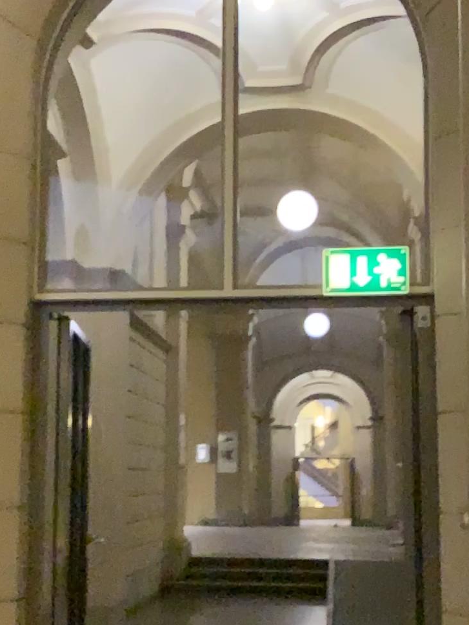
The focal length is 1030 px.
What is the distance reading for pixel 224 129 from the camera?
4694 millimetres

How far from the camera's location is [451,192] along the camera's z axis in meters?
4.13

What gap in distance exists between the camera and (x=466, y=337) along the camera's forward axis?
3.56m

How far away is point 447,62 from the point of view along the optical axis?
4292mm

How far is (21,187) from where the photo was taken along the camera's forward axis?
179 inches
